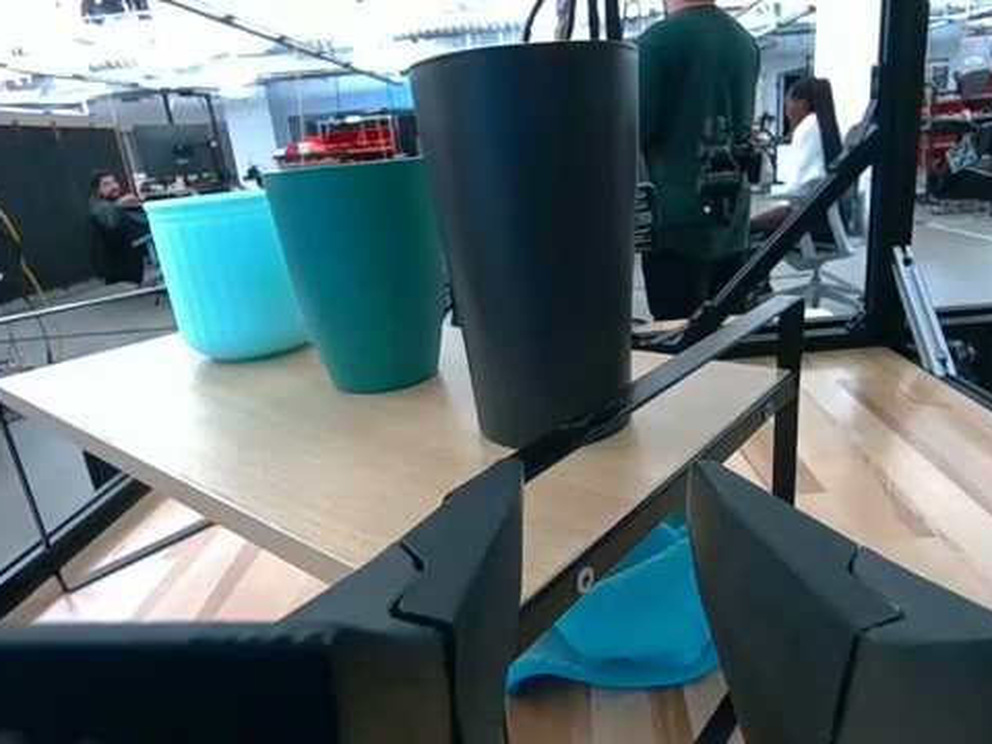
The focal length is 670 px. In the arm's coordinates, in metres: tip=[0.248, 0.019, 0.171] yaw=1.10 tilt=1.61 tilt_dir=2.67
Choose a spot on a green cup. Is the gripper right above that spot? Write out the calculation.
Green cup: at (352, 209)
Spot straight below the gripper: below the image
Gap right in the image ~ -0.093 m
Gap up in the image ~ 0.189 m
Image right, in the arm's axes = (cos(yaw), sin(yaw)) = (cos(1.10), sin(1.10)) = (0.454, 0.891)
Image up, in the arm's axes = (-sin(yaw), cos(yaw)) = (-0.891, 0.454)
Move = gap right * image right + gap up * image up = -0.093 * (0.454, 0.891) + 0.189 * (-0.891, 0.454) = (-0.211, 0.003) m
Goal = tip + move = (0.248, 0.019) + (-0.211, 0.003) = (0.037, 0.022) m
Distance to move = sqrt((-0.211)**2 + 0.003**2) = 0.211 m
Lined up (within 0.02 m)? 0.211 >= 0.02, so no
